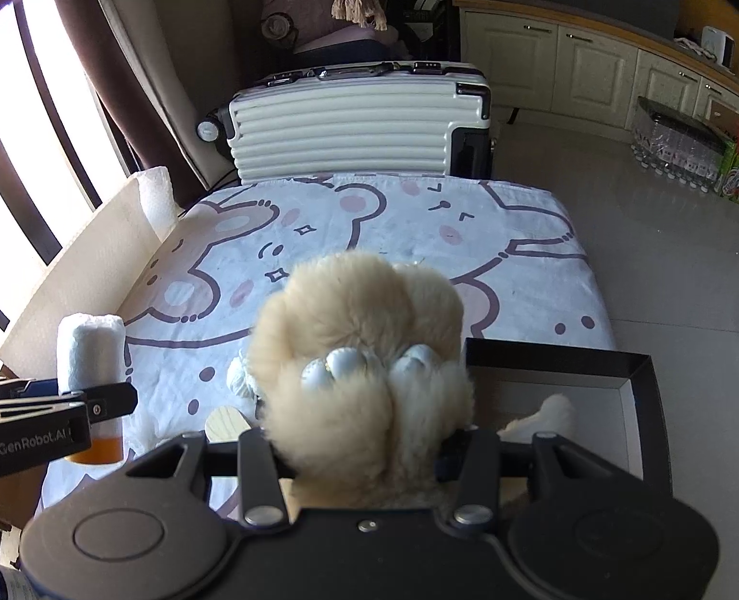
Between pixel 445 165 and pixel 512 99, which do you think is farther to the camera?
pixel 512 99

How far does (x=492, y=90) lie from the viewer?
3.794ft

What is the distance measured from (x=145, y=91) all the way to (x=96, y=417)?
618 millimetres

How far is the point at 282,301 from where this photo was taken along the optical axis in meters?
0.115

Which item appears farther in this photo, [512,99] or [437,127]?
[512,99]

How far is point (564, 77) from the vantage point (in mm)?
1024

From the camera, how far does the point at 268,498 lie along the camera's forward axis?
0.059m

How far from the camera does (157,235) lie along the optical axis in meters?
0.620

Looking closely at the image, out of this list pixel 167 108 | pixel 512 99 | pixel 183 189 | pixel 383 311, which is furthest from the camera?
pixel 512 99

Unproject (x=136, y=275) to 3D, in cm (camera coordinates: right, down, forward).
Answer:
(-42.9, -5.1, 55.8)

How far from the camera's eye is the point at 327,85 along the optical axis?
1.738 ft

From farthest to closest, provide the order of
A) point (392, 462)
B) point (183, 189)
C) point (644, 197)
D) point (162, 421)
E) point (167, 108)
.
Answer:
point (644, 197)
point (183, 189)
point (167, 108)
point (162, 421)
point (392, 462)

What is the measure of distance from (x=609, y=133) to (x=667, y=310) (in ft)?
3.184

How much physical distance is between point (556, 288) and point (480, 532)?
43.5 cm

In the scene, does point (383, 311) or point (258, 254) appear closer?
point (383, 311)

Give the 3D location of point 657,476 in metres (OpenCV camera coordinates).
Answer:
(0.251, 0.148, 0.206)

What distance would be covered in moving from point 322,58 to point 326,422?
81.6cm

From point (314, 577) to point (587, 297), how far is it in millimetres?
473

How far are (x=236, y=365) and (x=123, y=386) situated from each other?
0.193 metres

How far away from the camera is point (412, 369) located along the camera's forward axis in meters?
0.100

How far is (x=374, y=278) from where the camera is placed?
114 millimetres

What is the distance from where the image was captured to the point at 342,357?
0.098 meters

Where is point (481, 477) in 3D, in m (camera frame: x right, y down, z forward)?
(0.023, 0.037, 0.065)
